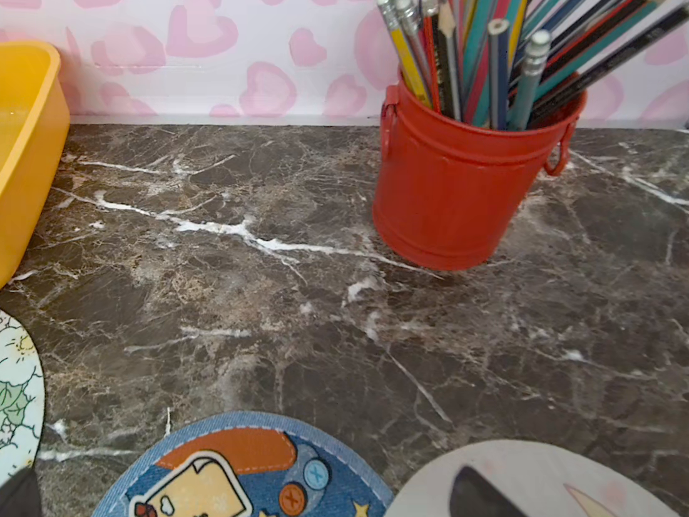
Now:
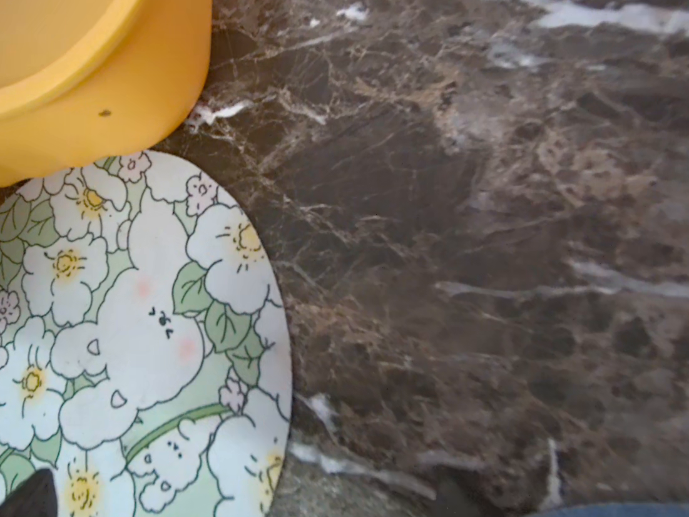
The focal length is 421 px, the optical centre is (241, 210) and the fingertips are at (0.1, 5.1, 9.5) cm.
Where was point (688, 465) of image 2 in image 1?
[217, 401]
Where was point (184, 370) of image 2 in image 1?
out of view
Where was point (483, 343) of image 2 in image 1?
[143, 372]
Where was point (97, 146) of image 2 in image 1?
out of view
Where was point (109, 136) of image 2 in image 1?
out of view
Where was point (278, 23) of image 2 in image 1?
[57, 229]
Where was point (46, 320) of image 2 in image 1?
out of view
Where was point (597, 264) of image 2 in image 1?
[190, 326]
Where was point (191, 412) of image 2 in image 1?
out of view
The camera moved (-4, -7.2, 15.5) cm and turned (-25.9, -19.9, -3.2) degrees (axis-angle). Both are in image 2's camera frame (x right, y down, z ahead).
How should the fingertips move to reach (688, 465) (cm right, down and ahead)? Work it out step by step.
In image 1: (217, 401)
Lens distortion: small
With the camera's turn undone = (217, 401) rotated by (25.9, 19.9, 3.2) degrees = (360, 203)
Parallax in x = 360 − 688 = -328 px
Pixels from centre = 360 − 241 = 119 px
Depth = (focal length × move right − pixels from centre × move ahead) / parallax = (421 × (-4) − 119 × 15.5) / (-328) = (-1684 − 1844.5) / (-328) = -3528.5 / (-328) = 10.8 cm
Right of the camera ≈ 11.5 cm
Down from the camera ≈ 6.2 cm
Offset = (right, down, depth) − fingertips = (11.5, 6.2, 10.8) − (0.1, 5.1, 9.5) = (11.4, 1.1, 1.3) cm
Between the fingers? no
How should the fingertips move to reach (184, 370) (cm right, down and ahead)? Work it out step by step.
In image 1: out of view, so can't triangulate
Estimated depth ≈ 15.9 cm
Right of the camera ≈ -2.2 cm
Down from the camera ≈ 5.6 cm
Offset = (right, down, depth) − fingertips = (-2.2, 5.6, 15.9) − (0.1, 5.1, 9.5) = (-2.3, 0.5, 6.4) cm
Between the fingers? no
